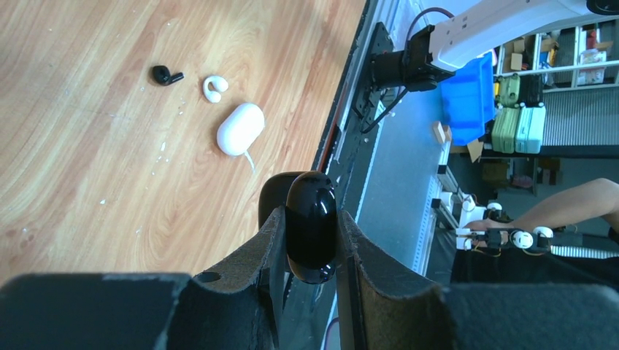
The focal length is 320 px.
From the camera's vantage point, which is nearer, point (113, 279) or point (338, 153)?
point (113, 279)

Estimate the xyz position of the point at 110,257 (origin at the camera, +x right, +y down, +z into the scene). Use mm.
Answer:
(-175, 68, 268)

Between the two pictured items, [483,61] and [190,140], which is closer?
[190,140]

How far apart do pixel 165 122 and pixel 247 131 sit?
8.4 centimetres

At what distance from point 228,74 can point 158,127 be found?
0.102 metres

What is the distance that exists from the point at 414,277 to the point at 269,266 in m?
0.036

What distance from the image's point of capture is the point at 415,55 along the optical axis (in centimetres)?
50.7

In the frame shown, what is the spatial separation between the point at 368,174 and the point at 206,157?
1.167 ft

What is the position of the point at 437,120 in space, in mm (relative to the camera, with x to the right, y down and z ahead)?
(357, -167, 918)

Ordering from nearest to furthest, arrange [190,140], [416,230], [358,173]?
[190,140]
[358,173]
[416,230]

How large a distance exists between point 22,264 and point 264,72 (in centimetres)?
29.6

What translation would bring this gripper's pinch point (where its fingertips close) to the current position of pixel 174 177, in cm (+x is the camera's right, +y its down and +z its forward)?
(-13.7, -1.8, 16.0)

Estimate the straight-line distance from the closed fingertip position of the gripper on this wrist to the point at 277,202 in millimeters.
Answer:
21

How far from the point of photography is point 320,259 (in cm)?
13.7

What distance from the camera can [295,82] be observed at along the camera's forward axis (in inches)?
17.25

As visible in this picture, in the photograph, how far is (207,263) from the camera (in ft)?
1.130

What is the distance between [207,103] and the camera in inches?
13.12

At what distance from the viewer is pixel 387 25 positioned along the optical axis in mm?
640

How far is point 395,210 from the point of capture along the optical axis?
72.5 centimetres

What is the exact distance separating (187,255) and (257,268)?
0.277 m

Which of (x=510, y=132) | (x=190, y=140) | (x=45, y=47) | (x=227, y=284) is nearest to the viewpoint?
(x=227, y=284)

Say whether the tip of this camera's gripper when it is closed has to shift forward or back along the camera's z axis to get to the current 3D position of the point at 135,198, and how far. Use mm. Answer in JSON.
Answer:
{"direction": "forward", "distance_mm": 132}

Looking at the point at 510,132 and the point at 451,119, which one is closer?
the point at 451,119

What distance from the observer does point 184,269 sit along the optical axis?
323mm

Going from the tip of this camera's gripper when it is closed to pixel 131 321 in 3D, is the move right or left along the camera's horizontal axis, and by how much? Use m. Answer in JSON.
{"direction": "left", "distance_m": 0.017}

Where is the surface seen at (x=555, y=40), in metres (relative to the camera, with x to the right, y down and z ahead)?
(3.051, -1.747, 3.956)

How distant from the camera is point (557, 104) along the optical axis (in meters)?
3.923
